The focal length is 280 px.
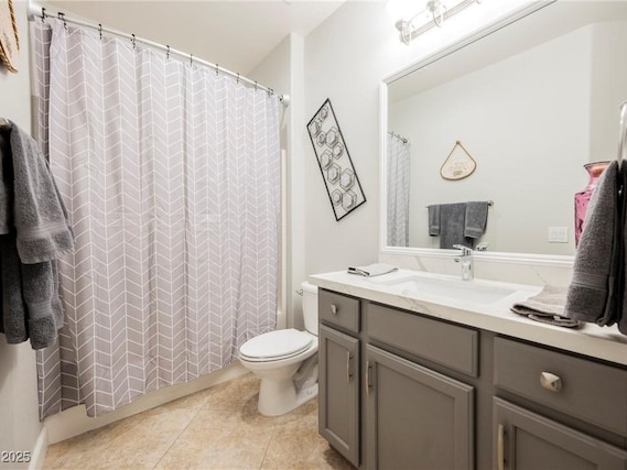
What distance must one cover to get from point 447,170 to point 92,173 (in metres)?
1.82

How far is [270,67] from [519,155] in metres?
2.10

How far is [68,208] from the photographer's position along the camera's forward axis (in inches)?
55.5

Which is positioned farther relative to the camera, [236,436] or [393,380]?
[236,436]

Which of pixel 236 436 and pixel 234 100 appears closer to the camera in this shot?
pixel 236 436

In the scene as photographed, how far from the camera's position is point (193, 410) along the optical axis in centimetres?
173

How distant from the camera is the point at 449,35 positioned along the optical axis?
1312 mm

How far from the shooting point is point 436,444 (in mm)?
870

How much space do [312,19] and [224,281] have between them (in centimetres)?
197

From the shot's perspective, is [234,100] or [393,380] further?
[234,100]

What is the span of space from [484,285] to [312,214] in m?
1.33

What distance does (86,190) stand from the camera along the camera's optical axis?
1.44 metres

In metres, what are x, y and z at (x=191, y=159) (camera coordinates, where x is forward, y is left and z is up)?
(1.75, 0.76, 0.47)

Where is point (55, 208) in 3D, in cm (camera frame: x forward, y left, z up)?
(97, 88, 9)

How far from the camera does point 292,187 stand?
86.6 inches

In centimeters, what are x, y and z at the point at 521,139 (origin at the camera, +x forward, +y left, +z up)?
(112, -86, 40)

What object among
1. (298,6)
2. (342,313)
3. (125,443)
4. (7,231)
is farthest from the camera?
(298,6)

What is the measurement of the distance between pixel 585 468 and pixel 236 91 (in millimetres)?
2328

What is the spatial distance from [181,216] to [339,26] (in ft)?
5.36

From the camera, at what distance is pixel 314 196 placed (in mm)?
2149

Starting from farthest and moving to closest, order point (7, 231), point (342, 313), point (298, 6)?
1. point (298, 6)
2. point (342, 313)
3. point (7, 231)

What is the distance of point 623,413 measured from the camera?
55 cm

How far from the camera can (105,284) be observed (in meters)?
1.49
